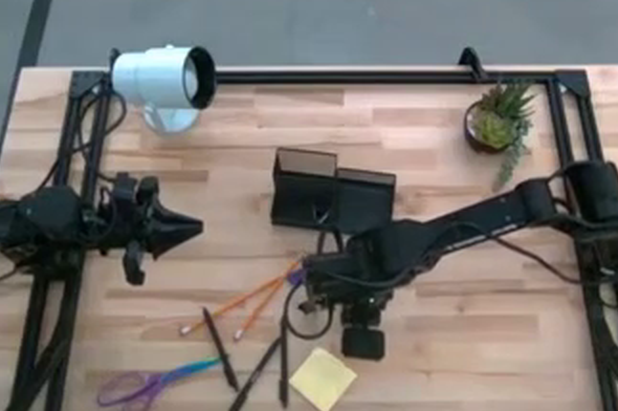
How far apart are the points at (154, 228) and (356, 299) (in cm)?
30.4
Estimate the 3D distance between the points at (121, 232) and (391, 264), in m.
0.378
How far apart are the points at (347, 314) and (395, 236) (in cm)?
21.5
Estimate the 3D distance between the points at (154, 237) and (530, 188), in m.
0.496
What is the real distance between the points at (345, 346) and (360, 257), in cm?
15.5
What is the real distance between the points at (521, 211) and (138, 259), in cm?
47.8
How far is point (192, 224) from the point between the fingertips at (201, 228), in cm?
1.5
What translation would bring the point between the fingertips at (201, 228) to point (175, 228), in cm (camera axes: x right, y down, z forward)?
-3.4, -0.2, -2.2
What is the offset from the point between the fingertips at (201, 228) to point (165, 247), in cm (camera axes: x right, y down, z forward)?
-4.9, 2.6, -1.7
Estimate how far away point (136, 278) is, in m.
0.808
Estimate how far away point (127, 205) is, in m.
0.825
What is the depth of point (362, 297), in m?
0.864
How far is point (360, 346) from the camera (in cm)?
86.0
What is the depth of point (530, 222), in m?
0.676
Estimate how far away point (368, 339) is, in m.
0.868
